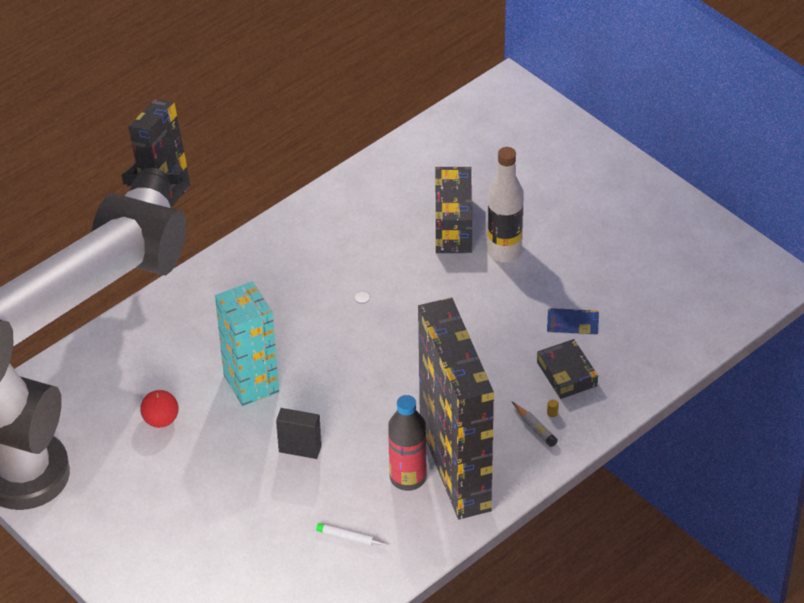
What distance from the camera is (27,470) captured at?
3622 millimetres

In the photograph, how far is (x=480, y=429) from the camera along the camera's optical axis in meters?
3.47

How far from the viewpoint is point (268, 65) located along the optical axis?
5.76 metres

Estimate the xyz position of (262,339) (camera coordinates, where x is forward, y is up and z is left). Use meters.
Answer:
(3.693, -0.061, 0.222)

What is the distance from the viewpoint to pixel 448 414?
11.492 feet

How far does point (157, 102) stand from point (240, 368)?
496 millimetres

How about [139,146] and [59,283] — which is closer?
[59,283]

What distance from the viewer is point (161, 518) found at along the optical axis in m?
3.63

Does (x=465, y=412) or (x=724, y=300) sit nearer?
(x=465, y=412)

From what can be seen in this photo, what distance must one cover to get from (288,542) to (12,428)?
45.8 centimetres

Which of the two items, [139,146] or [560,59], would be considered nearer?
[139,146]

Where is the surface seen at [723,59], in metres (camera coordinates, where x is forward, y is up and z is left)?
(3.864, 0.402, -0.534)

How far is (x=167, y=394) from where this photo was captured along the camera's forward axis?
373.6 centimetres

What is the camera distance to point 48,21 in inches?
231.78

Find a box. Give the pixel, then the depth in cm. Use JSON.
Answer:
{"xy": [453, 209], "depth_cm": 396.9}

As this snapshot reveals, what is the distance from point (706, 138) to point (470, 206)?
42.8 centimetres

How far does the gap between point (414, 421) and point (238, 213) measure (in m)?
1.93

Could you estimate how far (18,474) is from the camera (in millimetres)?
3625
